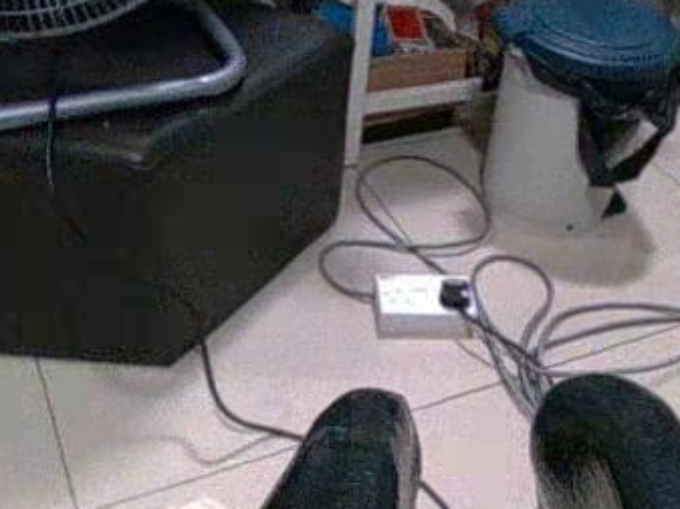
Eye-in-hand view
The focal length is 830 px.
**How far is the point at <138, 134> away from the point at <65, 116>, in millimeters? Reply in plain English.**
Roughly 70 millimeters in a straight line.

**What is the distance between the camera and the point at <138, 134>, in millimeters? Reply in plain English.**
Approximately 869 millimeters.

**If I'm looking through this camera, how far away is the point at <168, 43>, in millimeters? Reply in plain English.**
About 977 millimeters from the camera.

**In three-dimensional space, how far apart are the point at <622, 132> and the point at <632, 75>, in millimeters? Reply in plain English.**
Best guess: 81 millimeters.

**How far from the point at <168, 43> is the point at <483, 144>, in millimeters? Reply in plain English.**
My estimate is 679 millimeters.

